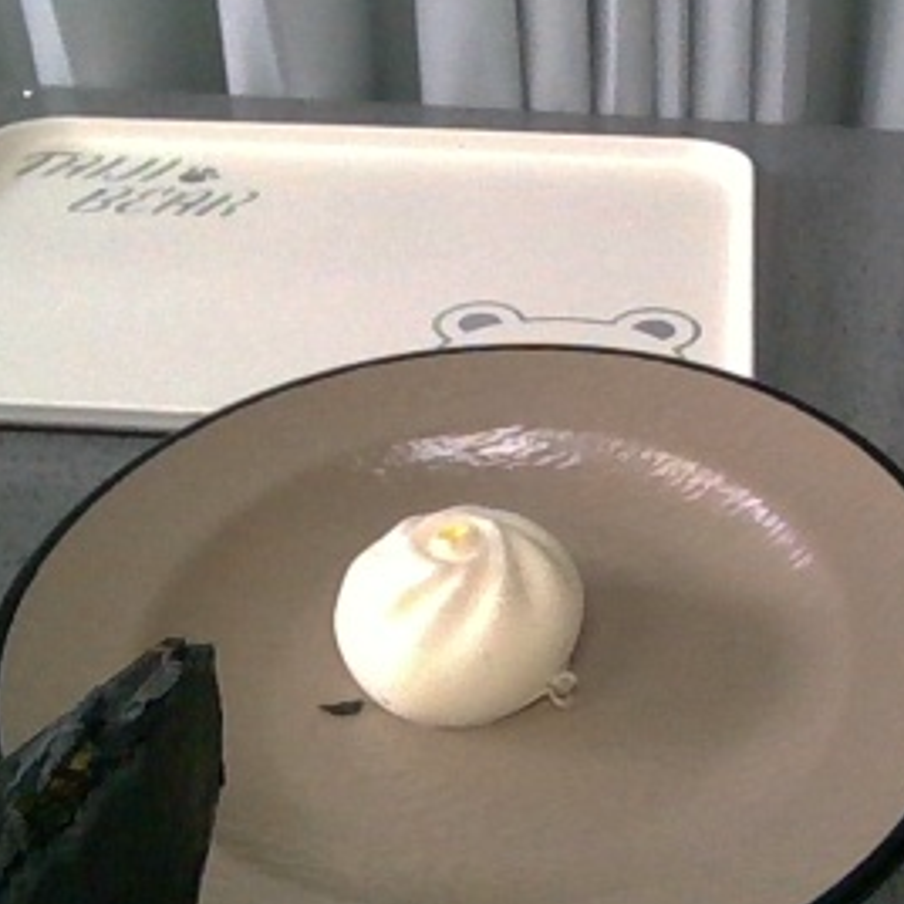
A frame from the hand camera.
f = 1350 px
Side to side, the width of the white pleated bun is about two inches.
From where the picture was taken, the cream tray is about twenty-two inches away.
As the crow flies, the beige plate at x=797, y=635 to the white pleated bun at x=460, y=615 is three inches.
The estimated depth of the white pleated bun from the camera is twelve inches.
